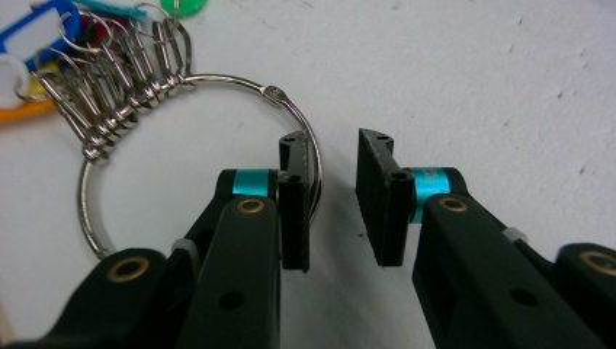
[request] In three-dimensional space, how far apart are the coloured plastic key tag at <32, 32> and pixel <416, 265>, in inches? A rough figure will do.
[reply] 7 inches
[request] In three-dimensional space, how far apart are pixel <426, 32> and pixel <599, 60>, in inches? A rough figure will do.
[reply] 3 inches
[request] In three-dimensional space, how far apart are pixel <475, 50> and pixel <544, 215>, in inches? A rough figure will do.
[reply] 3 inches
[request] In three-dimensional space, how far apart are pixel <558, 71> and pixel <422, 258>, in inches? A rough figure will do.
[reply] 4 inches
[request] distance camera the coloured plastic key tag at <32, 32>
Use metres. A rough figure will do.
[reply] 0.13 metres
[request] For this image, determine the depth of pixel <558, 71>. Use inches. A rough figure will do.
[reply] 5 inches
